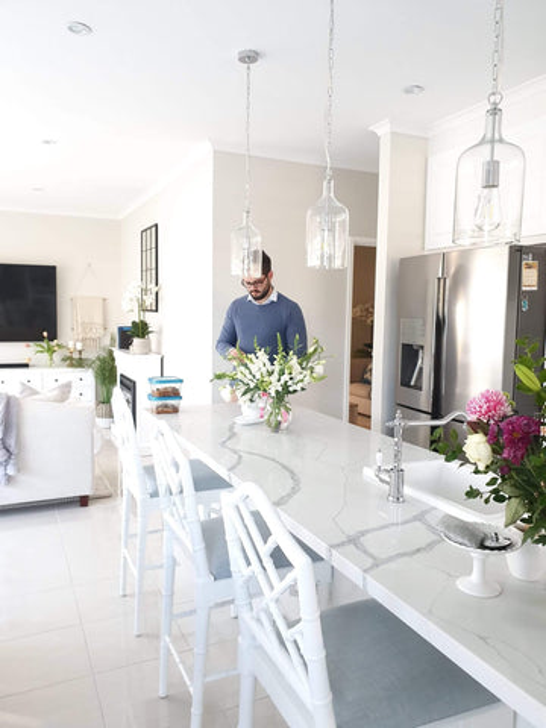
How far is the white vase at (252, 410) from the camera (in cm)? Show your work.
Edges: (240, 410), (264, 410)
Actual span ≈ 11.2 cm
Apparent span = 264 − 240 = 24 px
Focal length ≈ 570 px
Distance = focal length × actual span / apparent span = 570 × 11.2 / 24 = 266.0 cm
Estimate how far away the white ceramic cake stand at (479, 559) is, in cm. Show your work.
Edges: (443, 538), (519, 539)
Actual span ≈ 15.4 cm
Apparent span = √((519 − 443)² + (539 − 538)²) = 76 px
Distance = focal length × actual span / apparent span = 570 × 15.4 / 76 = 115.5 cm
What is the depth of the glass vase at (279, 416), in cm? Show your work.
Edges: (274, 401), (274, 432)
Actual span ≈ 13.9 cm
Apparent span = 432 − 401 = 31 px
Distance = focal length × actual span / apparent span = 570 × 13.9 / 31 = 255.6 cm
